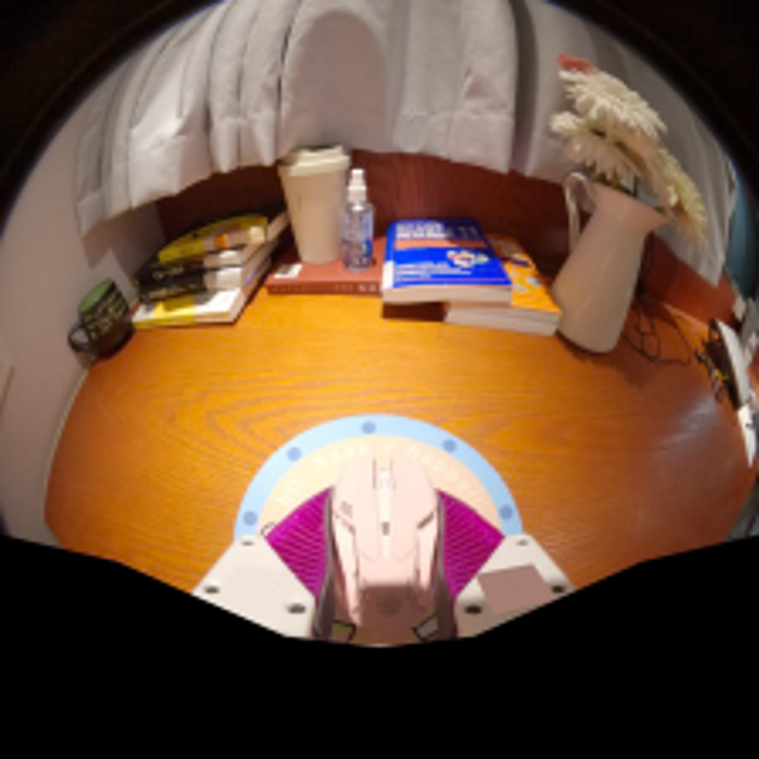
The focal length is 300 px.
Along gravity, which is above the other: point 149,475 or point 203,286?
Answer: Point 203,286
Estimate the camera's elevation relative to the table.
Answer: Approximately 8.7 in
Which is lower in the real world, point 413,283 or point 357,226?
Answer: Point 413,283
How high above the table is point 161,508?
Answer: Approximately 0.0 in
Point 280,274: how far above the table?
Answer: Approximately 1.0 in
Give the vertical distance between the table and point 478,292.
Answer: Approximately 2.0 in
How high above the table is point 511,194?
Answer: Approximately 4.8 in
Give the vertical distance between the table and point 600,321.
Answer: Approximately 1.9 in
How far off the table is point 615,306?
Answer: Approximately 2.9 in
